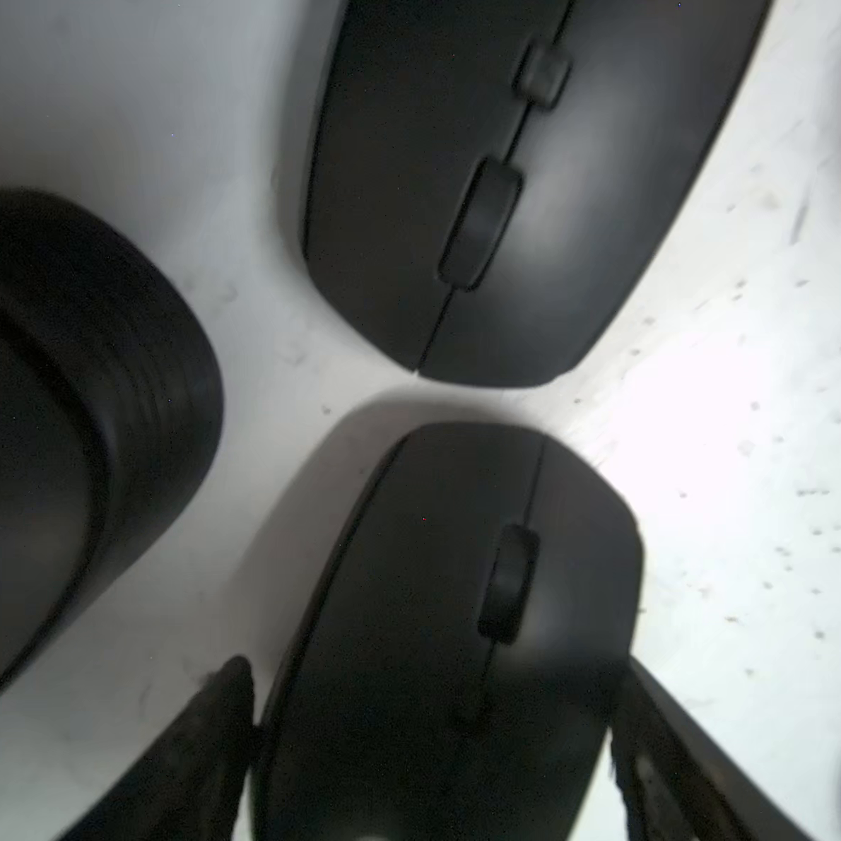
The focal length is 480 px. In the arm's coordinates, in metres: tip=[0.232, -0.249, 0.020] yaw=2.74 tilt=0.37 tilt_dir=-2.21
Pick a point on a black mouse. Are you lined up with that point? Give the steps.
Black mouse: at (514, 138)
Going straight down, the gripper lands at: (425, 650)
Offset right in the image ≈ 0.009 m
Offset up in the image ≈ 0.088 m
Image right, in the arm's axes = (cos(yaw), sin(yaw)) = (cos(2.74), sin(2.74)) = (-0.920, 0.391)
Image up, in the arm's axes = (-sin(yaw), cos(yaw)) = (-0.391, -0.920)
Move = offset right × image right + offset up × image up = 0.009 × (-0.920, 0.391) + 0.088 × (-0.391, -0.920) = (-0.043, -0.077) m
New position = tip + move = (0.232, -0.249) + (-0.043, -0.077) = (0.189, -0.326) m
Length of the move = √((-0.043)² + (-0.077)²) = 0.088 m
Lined up (within 0.02 m)? 0.088 ≥ 0.02, so no
